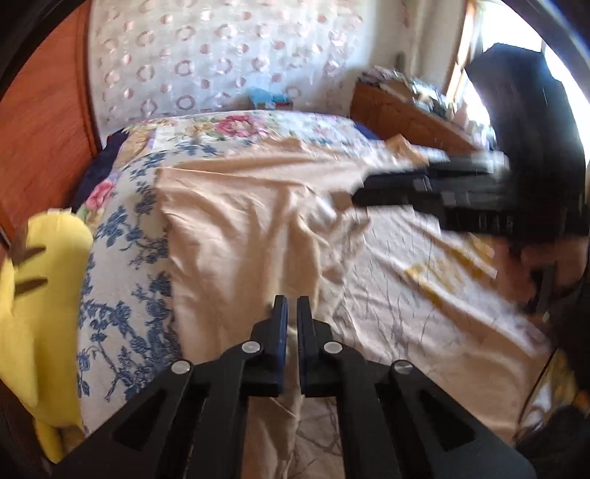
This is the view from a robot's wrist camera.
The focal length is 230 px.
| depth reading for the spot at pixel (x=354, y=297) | 16 cm |
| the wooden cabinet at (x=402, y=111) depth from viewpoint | 139 cm |
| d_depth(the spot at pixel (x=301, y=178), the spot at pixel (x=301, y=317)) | 14 cm |
